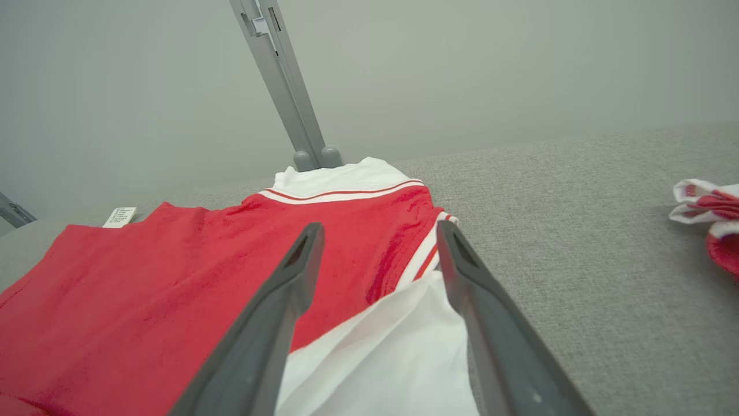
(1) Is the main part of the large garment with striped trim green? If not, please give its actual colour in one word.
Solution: Red
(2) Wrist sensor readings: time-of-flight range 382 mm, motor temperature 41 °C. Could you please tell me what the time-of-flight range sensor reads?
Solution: It reads 382 mm.
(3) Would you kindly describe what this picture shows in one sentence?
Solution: A gripper's two dark fingers reach over a red and white garment on a grey surface, with a slanted metal post behind it and another red and white cloth item at the right edge.
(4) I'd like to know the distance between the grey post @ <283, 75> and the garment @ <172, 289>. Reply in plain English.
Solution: ~446 mm
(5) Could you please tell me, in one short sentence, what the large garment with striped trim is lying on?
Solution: The garment is lying on a grey, fabric-like surface.
